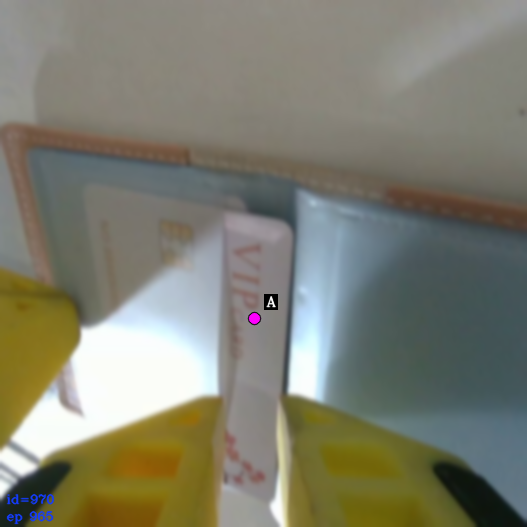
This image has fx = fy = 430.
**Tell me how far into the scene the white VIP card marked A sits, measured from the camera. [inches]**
3.9

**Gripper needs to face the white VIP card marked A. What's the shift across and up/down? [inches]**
right: 0.0, then up: 0.7

